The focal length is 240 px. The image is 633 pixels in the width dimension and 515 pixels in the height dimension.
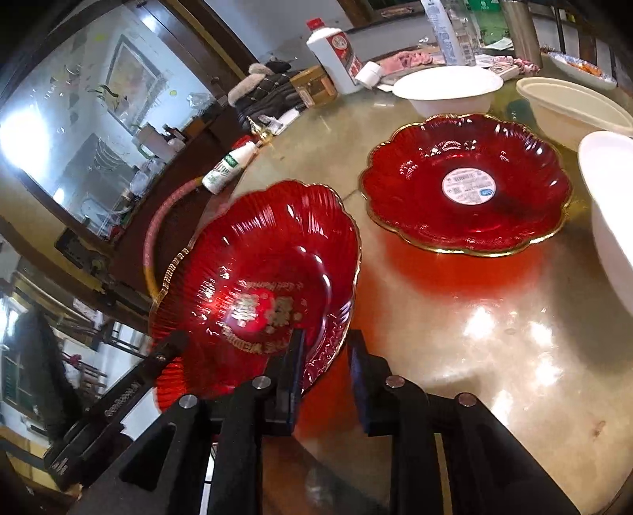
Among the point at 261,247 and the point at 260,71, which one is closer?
the point at 261,247

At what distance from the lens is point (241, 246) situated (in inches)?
8.57

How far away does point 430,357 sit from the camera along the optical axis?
145mm

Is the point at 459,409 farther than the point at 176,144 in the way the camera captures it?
No

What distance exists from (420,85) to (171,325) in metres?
0.38

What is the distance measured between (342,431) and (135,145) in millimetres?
1451

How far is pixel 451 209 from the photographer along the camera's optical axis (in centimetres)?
15.4

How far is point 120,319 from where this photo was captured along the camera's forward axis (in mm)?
834

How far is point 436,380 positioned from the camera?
0.442 feet

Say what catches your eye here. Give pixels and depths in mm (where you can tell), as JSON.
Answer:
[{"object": "cream bowl", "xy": [573, 107]}, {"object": "white bottle", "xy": [332, 51]}, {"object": "white sticker", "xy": [467, 182], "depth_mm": 156}]

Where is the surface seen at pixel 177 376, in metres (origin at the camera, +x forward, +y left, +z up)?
(0.153, 0.114, -0.080)

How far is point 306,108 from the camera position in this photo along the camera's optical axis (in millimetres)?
506

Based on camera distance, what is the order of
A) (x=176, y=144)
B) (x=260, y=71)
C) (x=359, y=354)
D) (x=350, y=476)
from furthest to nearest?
(x=176, y=144), (x=260, y=71), (x=350, y=476), (x=359, y=354)

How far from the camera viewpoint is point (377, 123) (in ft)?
1.05

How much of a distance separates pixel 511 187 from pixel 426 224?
7.9 cm

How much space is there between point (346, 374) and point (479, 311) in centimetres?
10.5

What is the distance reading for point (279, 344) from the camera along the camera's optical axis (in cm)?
16.2

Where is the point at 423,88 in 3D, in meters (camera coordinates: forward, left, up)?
(0.213, -0.120, 0.223)
